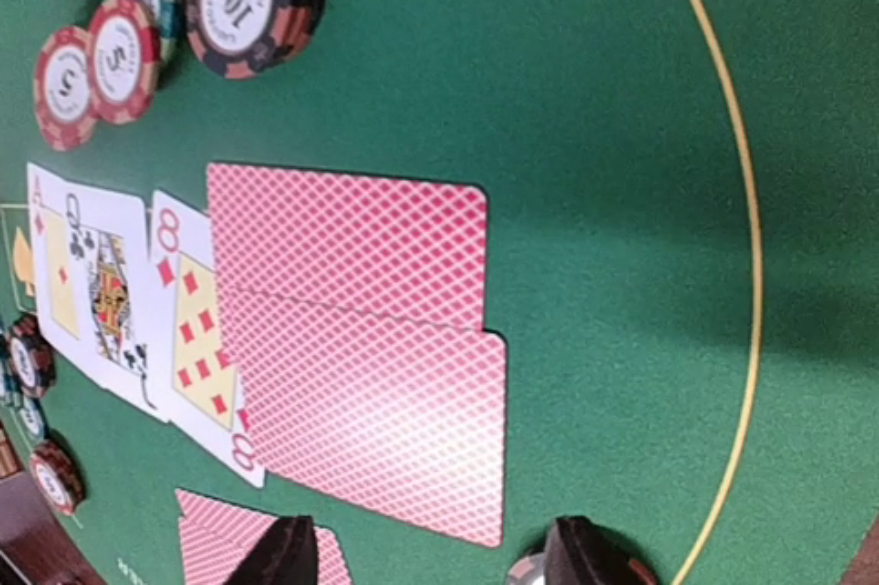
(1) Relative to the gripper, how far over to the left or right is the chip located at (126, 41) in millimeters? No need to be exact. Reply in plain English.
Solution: To be in line with the chip located at (126, 41), the fingertips should slide 90 millimetres left.
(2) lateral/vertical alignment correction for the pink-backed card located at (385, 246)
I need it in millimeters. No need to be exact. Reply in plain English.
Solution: The lateral and vertical move bringing the gripper in line with the pink-backed card located at (385, 246) is 10 millimetres left and 22 millimetres up.
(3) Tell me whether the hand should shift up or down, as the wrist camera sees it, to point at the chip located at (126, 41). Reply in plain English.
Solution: As shown by the wrist cam, the gripper reaches the chip located at (126, 41) in aim by moving up.
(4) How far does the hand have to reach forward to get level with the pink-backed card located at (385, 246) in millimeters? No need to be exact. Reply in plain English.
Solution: Along where the gripper points, the separation between its tips and the pink-backed card located at (385, 246) is 70 millimetres.
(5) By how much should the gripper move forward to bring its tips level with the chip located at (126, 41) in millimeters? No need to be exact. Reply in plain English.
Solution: Only counting the approach direction, the chip located at (126, 41) is forward of the fingertip plane by 110 millimetres.
